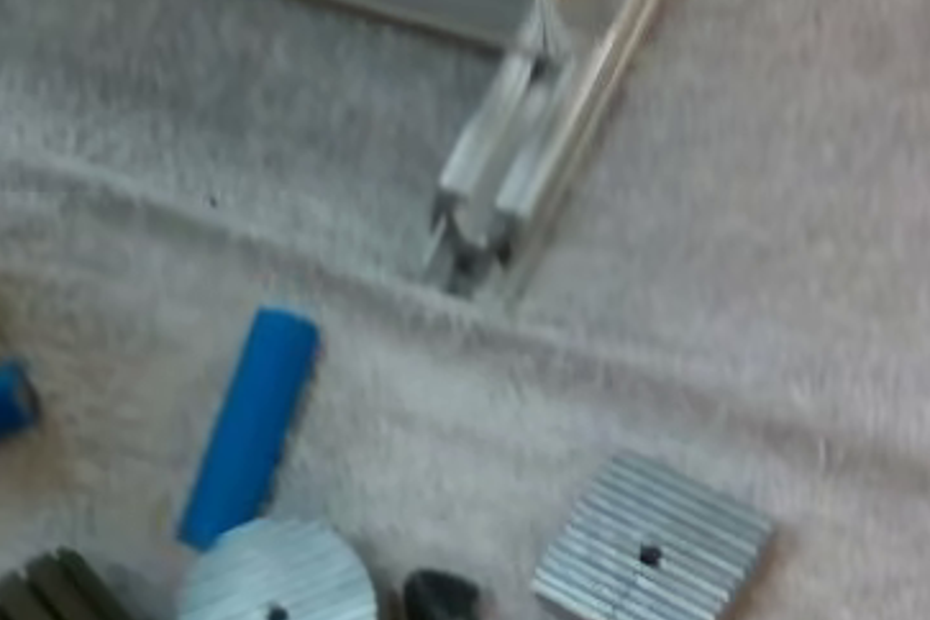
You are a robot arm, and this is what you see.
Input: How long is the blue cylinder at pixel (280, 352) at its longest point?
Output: 6.3 cm.
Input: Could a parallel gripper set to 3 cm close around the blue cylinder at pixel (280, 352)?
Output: Yep.
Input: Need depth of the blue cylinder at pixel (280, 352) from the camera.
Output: 40.0 cm.
